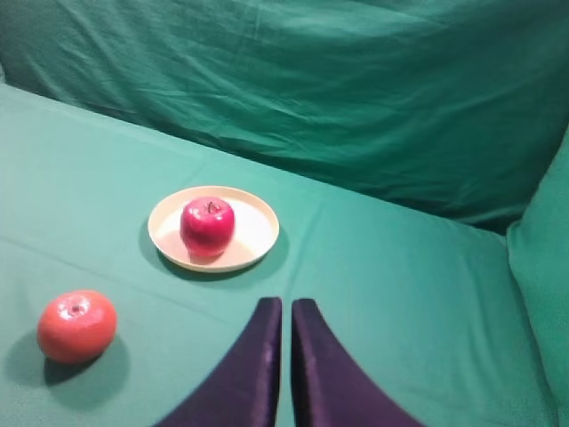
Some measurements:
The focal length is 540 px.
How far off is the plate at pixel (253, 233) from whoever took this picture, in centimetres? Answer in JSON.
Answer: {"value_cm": 65.2}
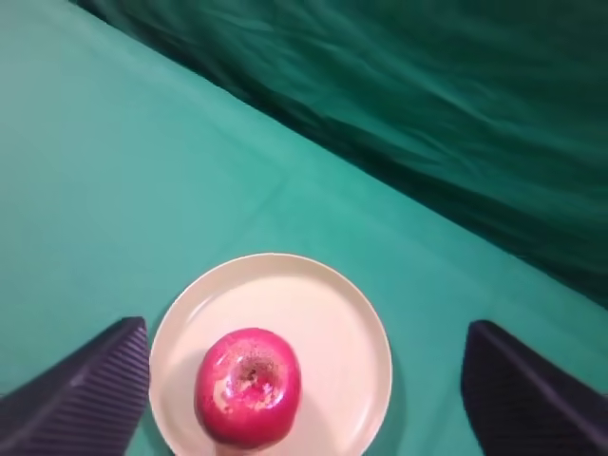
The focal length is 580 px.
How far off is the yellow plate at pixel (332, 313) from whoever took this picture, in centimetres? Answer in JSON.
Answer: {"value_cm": 38.1}
